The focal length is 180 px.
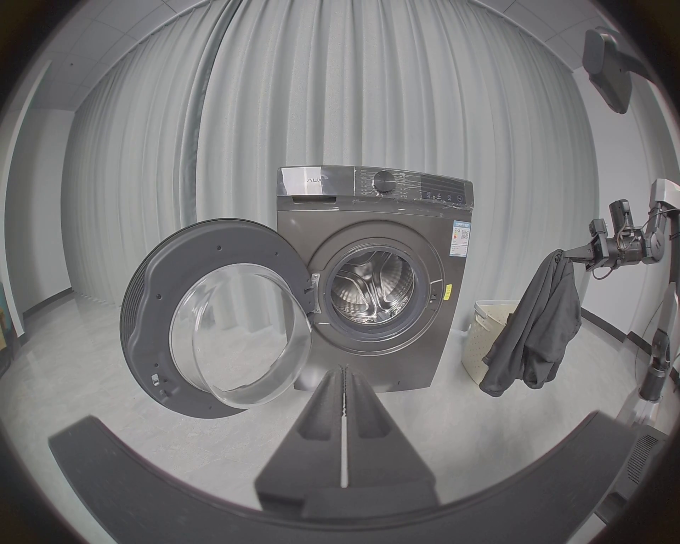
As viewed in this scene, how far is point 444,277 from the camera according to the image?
54.6cm

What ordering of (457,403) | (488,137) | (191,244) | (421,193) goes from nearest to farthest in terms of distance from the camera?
1. (191,244)
2. (421,193)
3. (457,403)
4. (488,137)

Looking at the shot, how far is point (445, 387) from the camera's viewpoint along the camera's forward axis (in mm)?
693

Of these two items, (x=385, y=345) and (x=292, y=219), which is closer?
(x=292, y=219)

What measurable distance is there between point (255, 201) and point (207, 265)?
78.5 cm

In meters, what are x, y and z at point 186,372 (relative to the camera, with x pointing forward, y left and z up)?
(0.252, 0.284, -0.188)

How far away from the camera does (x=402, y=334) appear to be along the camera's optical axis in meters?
0.61

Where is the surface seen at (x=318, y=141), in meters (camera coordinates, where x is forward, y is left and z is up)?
(0.840, 0.112, 0.684)

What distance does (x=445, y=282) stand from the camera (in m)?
0.55

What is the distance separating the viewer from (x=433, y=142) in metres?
0.80

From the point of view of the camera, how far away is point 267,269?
38.7 centimetres

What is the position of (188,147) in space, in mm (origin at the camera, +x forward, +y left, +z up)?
(749, 878, 725)

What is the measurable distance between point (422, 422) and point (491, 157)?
138.4 cm

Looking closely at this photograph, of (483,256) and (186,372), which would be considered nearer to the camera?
(186,372)

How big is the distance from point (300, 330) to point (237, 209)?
81.8 cm

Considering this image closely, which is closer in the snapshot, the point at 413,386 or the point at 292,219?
the point at 292,219

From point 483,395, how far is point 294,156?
150.8cm

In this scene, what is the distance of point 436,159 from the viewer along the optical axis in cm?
85.0

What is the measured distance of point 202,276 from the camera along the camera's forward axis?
0.892 feet

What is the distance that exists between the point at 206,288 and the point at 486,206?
130.8 cm

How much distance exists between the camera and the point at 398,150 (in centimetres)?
84.9

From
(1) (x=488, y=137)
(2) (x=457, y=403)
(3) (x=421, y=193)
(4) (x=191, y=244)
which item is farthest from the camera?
(1) (x=488, y=137)

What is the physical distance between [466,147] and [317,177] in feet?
3.09
